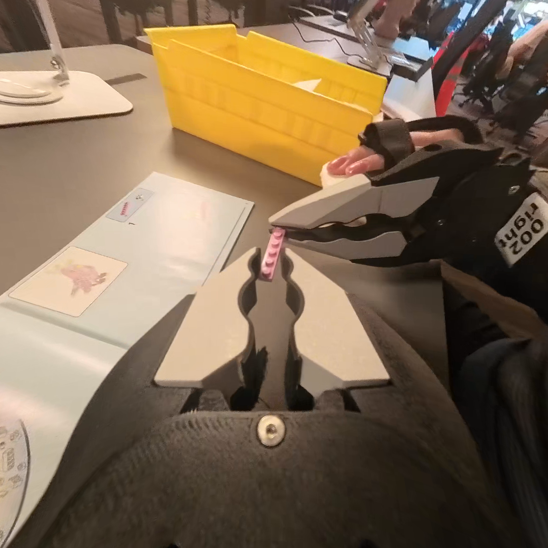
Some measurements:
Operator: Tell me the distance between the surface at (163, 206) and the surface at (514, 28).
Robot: ~6164 mm
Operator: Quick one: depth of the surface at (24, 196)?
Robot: ~215 mm
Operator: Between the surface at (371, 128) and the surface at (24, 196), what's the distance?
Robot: ~305 mm
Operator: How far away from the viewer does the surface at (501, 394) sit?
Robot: ~198 mm
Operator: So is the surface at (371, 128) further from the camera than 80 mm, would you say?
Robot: yes
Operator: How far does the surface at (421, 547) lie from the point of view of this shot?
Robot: ~37 mm
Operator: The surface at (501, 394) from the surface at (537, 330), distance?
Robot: ~1281 mm
